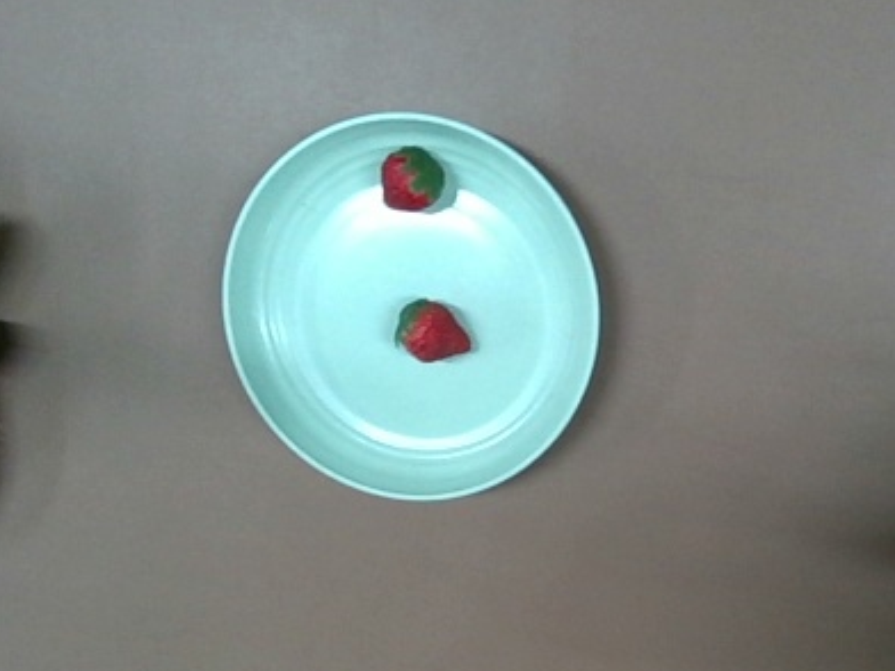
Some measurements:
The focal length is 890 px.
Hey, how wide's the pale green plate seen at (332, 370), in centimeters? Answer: about 19.9 centimeters
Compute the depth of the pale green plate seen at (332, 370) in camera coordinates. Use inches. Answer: about 19.2 inches
